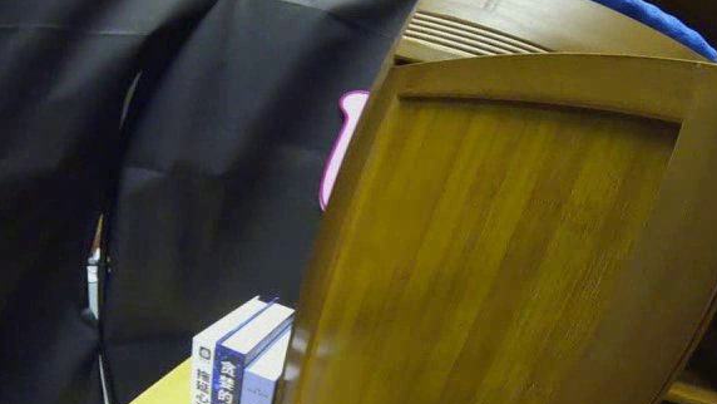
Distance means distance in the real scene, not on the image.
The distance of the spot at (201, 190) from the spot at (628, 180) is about 50.8 cm.
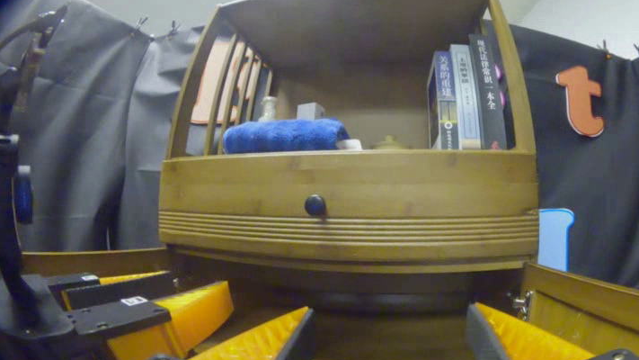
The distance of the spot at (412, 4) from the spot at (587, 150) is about 61.5 cm.
